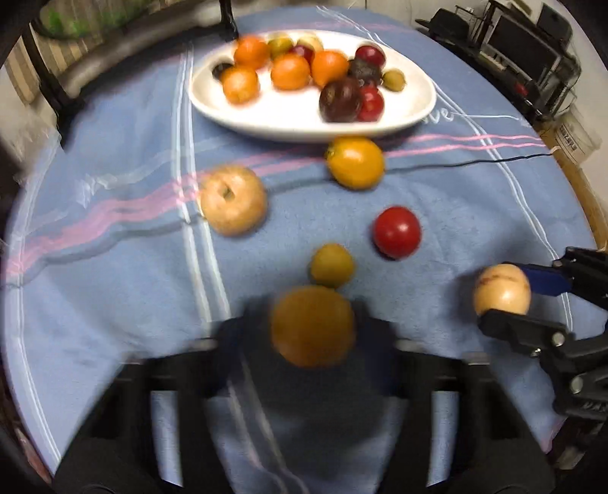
which farther the orange fruit at 312,326 or the spot at pixel 287,186 = the spot at pixel 287,186
which farther the spot at pixel 259,339 or the spot at pixel 466,247 = the spot at pixel 466,247
which farther the spot at pixel 393,360 or the spot at pixel 275,355 = the spot at pixel 275,355
